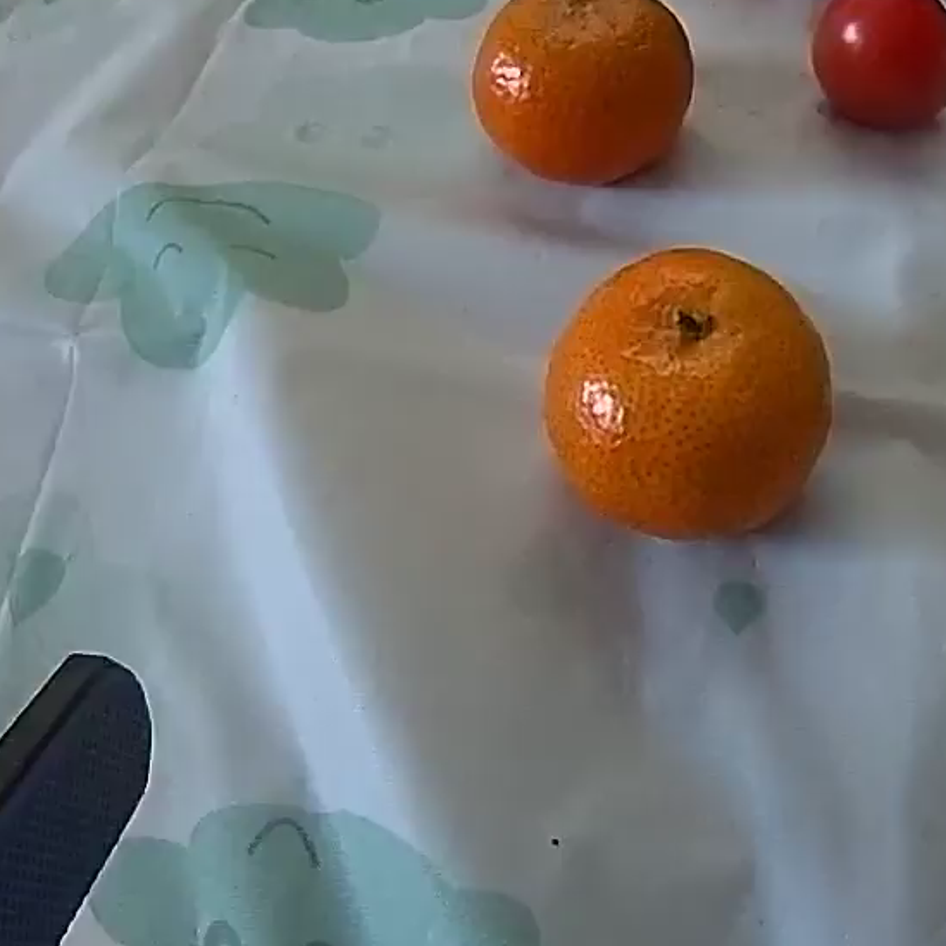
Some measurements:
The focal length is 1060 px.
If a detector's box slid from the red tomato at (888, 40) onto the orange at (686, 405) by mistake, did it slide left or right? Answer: left
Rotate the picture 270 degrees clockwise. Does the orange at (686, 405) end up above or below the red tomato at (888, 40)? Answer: below
